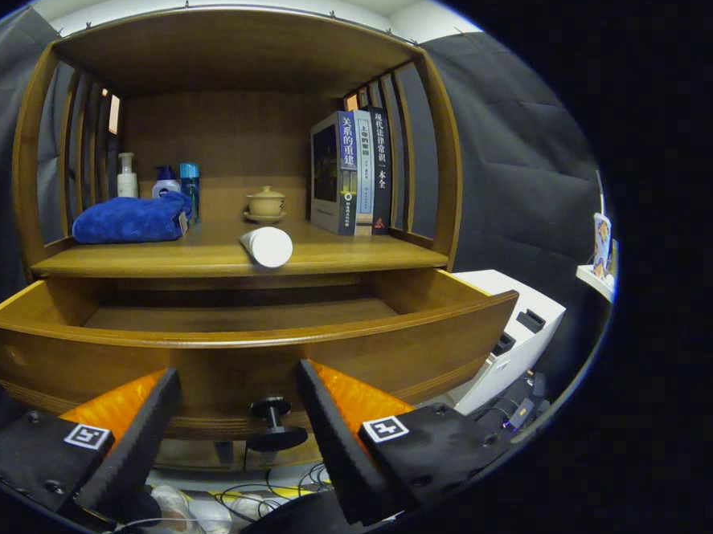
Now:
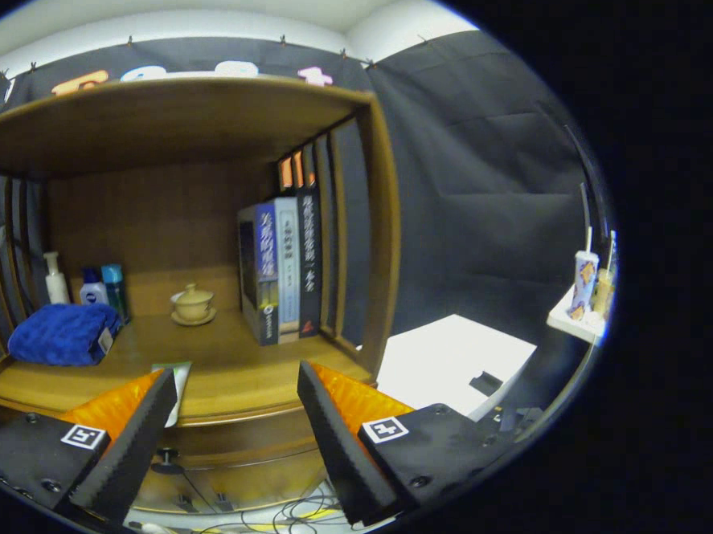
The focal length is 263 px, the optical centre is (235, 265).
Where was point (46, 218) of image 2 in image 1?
[122, 127]
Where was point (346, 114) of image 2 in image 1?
[406, 59]
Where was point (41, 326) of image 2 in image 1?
[113, 209]
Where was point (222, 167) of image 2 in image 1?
[295, 96]
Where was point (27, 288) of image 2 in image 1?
[100, 180]
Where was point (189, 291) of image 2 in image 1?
[264, 190]
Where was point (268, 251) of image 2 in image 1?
[348, 146]
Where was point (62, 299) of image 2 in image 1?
[132, 195]
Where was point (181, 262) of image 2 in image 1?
[254, 171]
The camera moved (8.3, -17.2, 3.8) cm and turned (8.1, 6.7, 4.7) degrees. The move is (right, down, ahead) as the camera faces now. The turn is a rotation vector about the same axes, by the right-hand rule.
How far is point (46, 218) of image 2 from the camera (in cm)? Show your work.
Same point in image 1: (122, 127)
Lens distortion: too large to triangulate
Depth ≈ 52.6 cm
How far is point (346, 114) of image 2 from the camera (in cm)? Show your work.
Same point in image 1: (406, 59)
Lens distortion: too large to triangulate
Depth ≈ 28.1 cm
